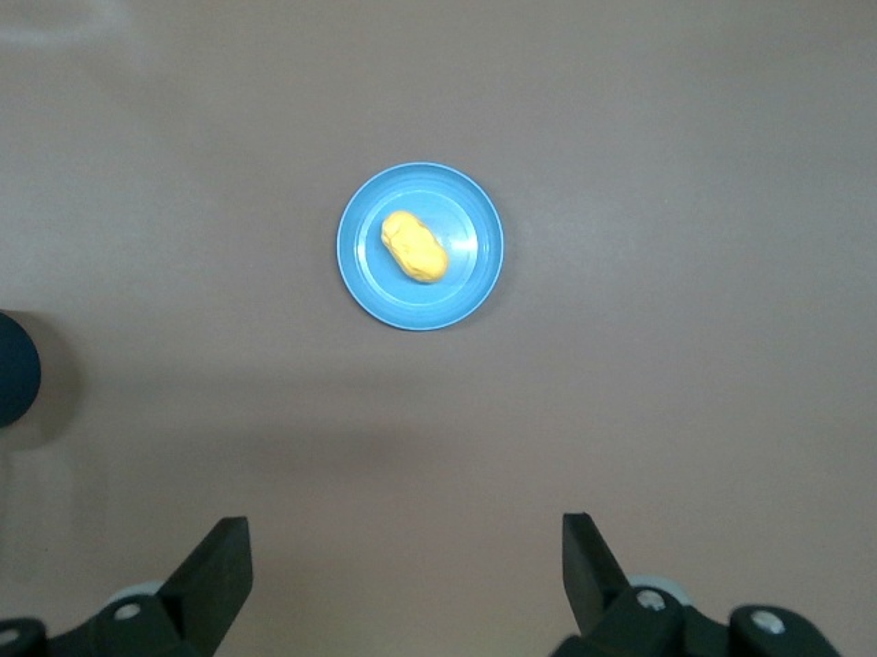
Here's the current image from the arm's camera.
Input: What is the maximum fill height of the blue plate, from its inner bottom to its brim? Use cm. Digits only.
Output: 1.4
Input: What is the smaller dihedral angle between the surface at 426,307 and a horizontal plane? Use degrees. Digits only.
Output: 16
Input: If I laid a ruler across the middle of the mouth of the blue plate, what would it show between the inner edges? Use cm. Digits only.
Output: 18.2
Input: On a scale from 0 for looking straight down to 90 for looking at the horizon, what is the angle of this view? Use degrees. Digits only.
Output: 4
